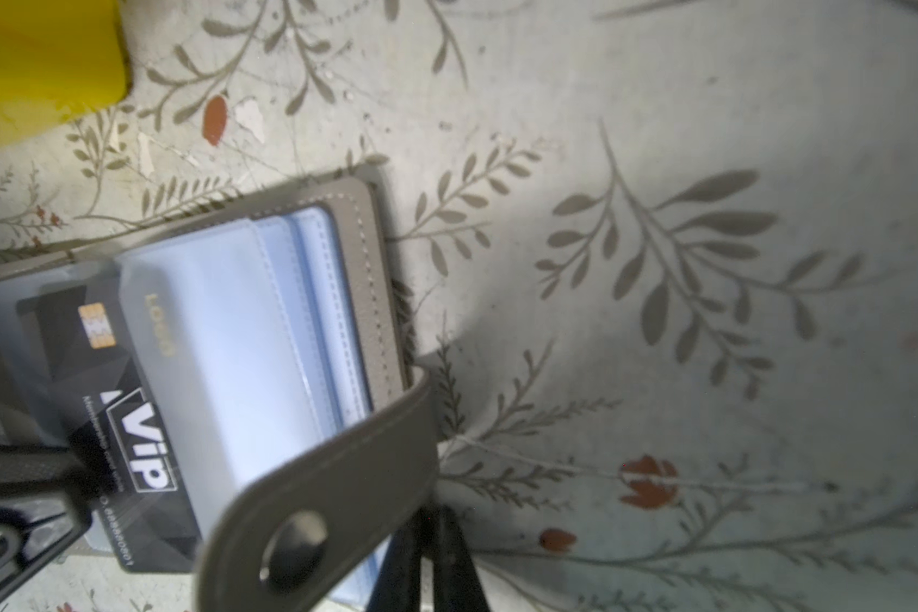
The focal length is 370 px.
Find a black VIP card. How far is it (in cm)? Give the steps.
Pixel: (75, 329)
Endpoints: (65, 288), (156, 572)
Apparent size = sqrt((156 - 65)^2 + (572 - 288)^2) = 298 px
Actual size ≈ 8.6 cm
Distance = focal length * actual size / apparent size = 370 * 8.6 / 298 = 10.7 cm
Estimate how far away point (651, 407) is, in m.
0.074
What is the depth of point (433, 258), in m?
0.081
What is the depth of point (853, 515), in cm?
6.8
